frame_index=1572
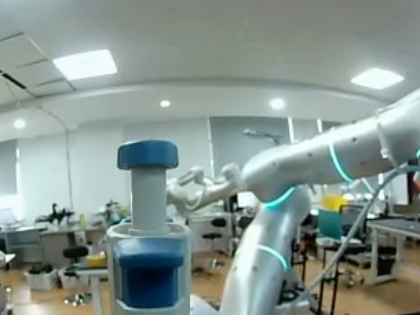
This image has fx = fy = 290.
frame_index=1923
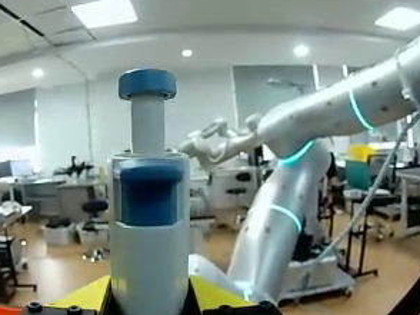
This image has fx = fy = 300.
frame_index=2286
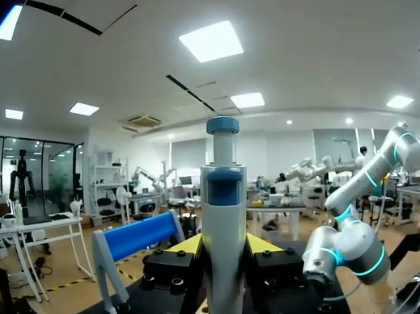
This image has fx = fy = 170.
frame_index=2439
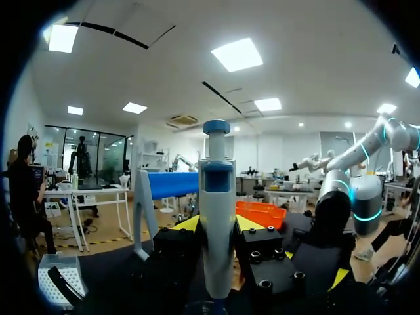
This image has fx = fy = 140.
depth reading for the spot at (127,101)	2.71 metres
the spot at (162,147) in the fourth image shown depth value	5.17 metres
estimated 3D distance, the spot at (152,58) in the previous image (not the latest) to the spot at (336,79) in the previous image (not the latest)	2.83 metres
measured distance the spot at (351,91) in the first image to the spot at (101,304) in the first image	4.53 metres
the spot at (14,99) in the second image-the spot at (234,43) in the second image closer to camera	The spot at (234,43) in the second image
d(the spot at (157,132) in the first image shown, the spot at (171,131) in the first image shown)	0.25 metres
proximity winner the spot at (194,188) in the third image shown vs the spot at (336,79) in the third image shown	The spot at (336,79) in the third image shown
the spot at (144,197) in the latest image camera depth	0.28 metres
